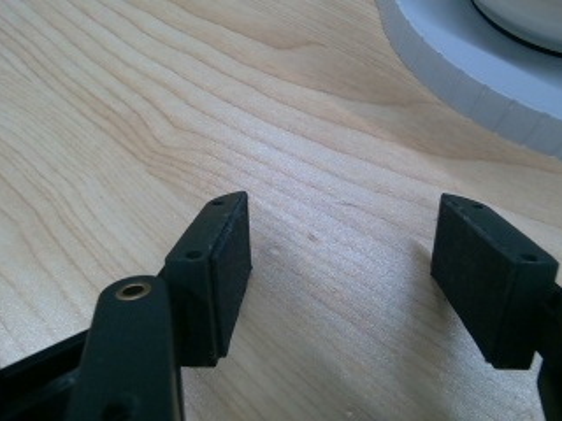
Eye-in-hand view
Looking through the camera, the point at (243,255) is about 9 centimeters away.
Judging by eye, the point at (250,183) is 12 centimeters from the camera.
Weighing the point at (387,39) against the point at (341,269) for camera distance, the nearer is the point at (341,269).
